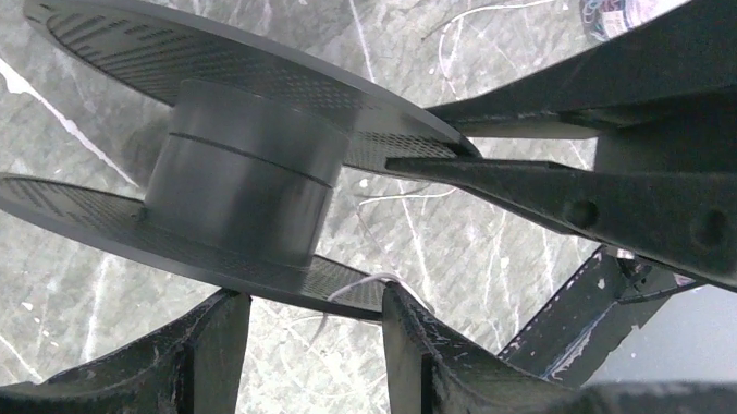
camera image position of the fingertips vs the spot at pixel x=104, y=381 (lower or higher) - Higher.
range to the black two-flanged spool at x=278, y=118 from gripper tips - 5.9 cm.
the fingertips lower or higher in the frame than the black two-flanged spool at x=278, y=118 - Lower.
